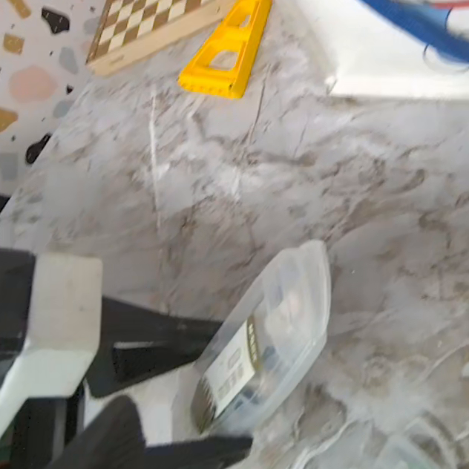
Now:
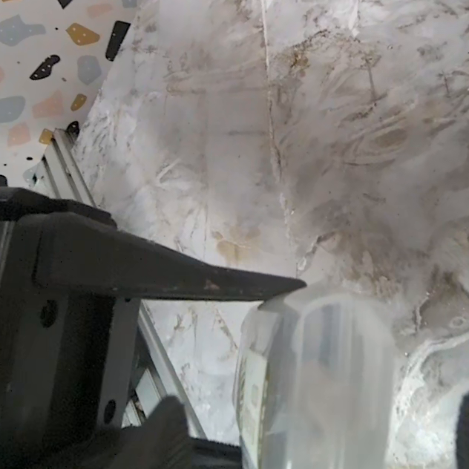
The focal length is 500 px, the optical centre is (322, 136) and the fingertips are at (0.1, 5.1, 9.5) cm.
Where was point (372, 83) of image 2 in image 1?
[252, 237]
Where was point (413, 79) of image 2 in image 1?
[285, 232]
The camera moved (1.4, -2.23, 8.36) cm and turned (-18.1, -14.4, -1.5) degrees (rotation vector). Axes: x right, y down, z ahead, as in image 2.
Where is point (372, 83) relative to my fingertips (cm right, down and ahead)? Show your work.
In image 1: (252, 237)
Lens distortion: small
Without the rotation = (252, 237) rotated by (18.1, 14.4, 1.5) degrees = (379, 76)
Disparity in x = 379 - 372 = 7 px, too small to triangulate
Depth by eye ~ 33.8 cm
Right of the camera ~ 3.4 cm
Down from the camera ~ -3.3 cm
From the fingertips = (right, down, depth) - fingertips = (3.4, -3.3, 33.8) - (0.1, 5.1, 9.5) = (3.3, -8.4, 24.3) cm
Is that point where the fingertips would close? no
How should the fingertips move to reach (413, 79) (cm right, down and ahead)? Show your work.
In image 1: (285, 232)
Lens distortion: small
Without the rotation = (285, 232) rotated by (18.1, 14.4, 1.5) degrees = (412, 73)
Disparity in y = 73 - 79 = -6 px, too small to triangulate
Depth by eye ~ 31.6 cm
Right of the camera ~ 5.7 cm
Down from the camera ~ -3.3 cm
From the fingertips = (right, down, depth) - fingertips = (5.7, -3.3, 31.6) - (0.1, 5.1, 9.5) = (5.6, -8.4, 22.1) cm
Is that point where the fingertips would close? no
